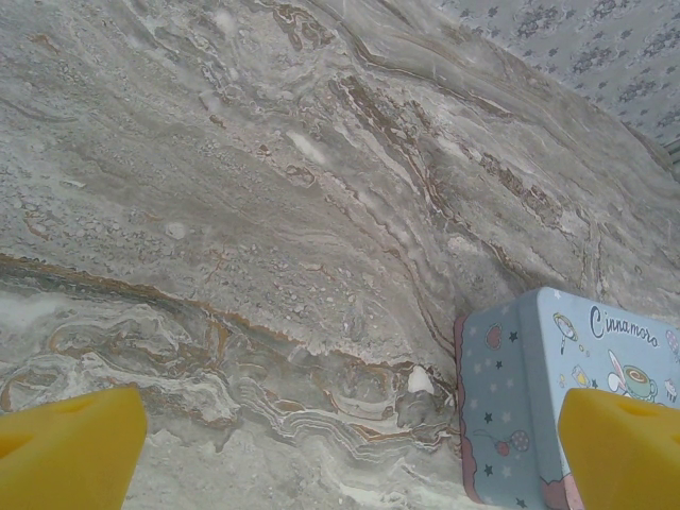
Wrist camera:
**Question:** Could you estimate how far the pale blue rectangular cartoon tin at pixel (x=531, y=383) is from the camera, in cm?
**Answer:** It's 23.9 cm away.

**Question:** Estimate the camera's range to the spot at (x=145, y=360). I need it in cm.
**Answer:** About 20.0 cm from the camera.

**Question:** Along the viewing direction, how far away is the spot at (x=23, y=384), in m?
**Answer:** Somewhere near 0.174 m.

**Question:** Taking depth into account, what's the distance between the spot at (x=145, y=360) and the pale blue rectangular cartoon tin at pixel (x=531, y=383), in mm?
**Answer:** Around 209 mm, point to point.

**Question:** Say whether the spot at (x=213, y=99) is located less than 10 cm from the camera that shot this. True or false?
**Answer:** False

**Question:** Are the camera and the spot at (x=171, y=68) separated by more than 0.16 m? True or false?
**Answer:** True

